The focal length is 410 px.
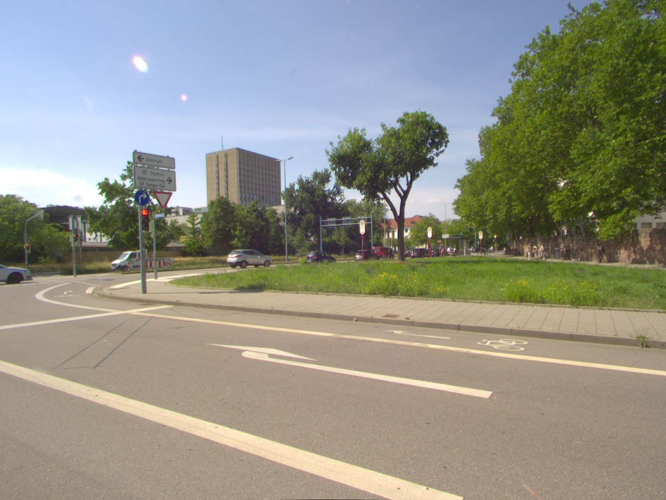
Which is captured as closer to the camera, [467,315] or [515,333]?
[515,333]

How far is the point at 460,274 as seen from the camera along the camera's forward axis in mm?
18594

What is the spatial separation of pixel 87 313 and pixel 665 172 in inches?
1176

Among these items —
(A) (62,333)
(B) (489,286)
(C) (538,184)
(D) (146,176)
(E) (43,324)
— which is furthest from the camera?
(C) (538,184)

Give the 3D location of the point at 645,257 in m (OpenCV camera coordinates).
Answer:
(21.46, 0.50, 28.28)

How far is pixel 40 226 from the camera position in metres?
43.5

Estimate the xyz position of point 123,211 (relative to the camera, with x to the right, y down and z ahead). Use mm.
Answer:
(-27911, -4984, 54173)

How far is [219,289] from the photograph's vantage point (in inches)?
630

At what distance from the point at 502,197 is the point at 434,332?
38628mm

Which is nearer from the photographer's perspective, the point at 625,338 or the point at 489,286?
the point at 625,338

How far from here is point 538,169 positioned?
33.3 metres

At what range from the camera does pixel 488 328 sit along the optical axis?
8072 mm

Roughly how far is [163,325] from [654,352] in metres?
9.35

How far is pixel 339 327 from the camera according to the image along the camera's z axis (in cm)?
888

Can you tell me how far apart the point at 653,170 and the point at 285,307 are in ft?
91.3

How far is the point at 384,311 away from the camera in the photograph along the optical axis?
10.1m

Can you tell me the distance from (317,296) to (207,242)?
208 ft

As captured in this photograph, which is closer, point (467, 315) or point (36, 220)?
point (467, 315)

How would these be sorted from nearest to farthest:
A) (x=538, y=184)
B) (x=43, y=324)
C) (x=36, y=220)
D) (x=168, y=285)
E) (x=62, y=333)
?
(x=62, y=333), (x=43, y=324), (x=168, y=285), (x=538, y=184), (x=36, y=220)

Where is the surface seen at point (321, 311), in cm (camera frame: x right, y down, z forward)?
(-28, 151, 1045)

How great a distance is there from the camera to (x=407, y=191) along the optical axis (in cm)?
2932

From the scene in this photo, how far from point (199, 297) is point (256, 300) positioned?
97.0 inches

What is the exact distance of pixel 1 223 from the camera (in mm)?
41404
